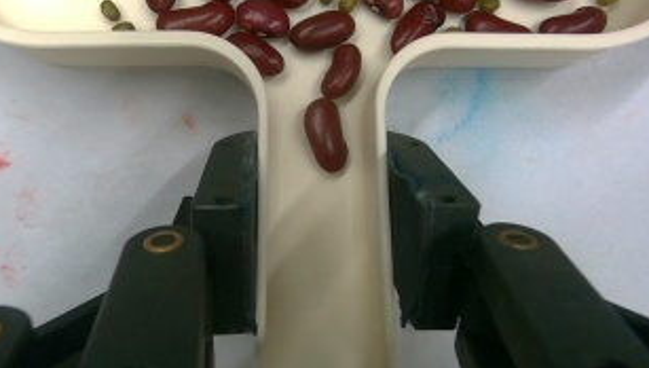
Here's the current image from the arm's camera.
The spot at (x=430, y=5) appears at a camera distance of 10 centimetres.
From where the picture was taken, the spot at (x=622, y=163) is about 12 centimetres away.
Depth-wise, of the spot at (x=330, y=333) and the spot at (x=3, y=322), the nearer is the spot at (x=3, y=322).
